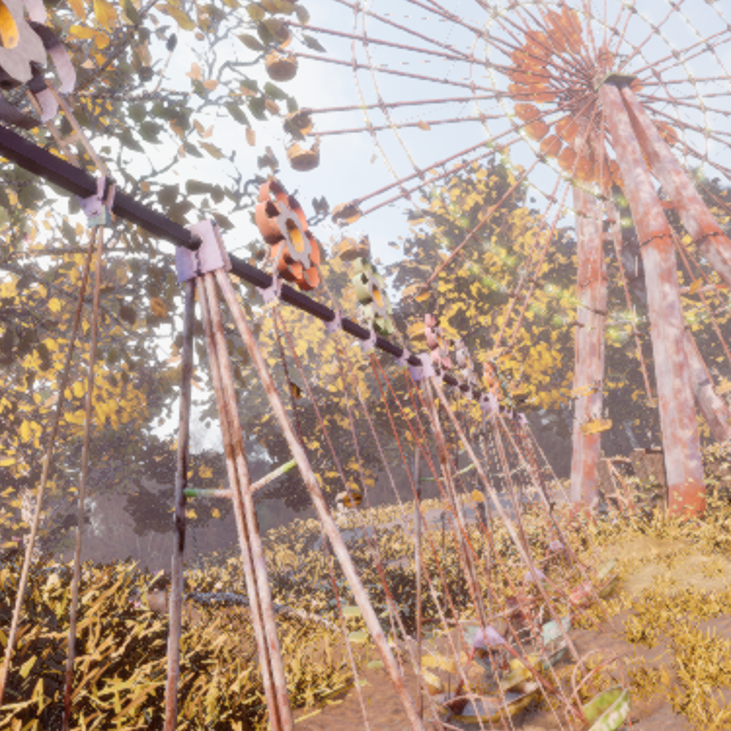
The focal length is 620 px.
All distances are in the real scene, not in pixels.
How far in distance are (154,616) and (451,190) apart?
63.8m

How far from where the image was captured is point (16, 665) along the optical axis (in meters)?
9.79

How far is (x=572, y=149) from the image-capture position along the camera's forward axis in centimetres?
4055

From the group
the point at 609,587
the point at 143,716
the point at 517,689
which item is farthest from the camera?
the point at 609,587

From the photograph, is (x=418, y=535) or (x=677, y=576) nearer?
(x=418, y=535)

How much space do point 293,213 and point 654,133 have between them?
38.7 metres

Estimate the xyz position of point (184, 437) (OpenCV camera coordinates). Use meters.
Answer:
(-1.34, 0.55, 4.80)

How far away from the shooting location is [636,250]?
41.3 metres

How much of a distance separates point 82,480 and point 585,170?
42327 millimetres

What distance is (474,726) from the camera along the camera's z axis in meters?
11.7

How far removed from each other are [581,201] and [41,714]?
127 ft

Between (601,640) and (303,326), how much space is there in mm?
69062

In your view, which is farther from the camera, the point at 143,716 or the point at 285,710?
the point at 143,716

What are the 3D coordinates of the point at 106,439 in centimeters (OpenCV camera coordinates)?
(-2094, 611, 5277)

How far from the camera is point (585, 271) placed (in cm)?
4012

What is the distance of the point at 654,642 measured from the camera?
497 inches

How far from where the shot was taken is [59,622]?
10.2m

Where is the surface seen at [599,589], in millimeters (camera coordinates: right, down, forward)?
(6936, 6609, 17741)

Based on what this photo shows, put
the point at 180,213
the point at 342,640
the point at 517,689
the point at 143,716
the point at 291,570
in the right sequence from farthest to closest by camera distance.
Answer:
the point at 291,570 > the point at 180,213 > the point at 342,640 > the point at 517,689 > the point at 143,716

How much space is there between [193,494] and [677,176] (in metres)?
40.3

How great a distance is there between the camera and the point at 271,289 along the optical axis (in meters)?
5.94

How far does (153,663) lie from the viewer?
10516mm

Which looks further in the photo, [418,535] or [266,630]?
[418,535]
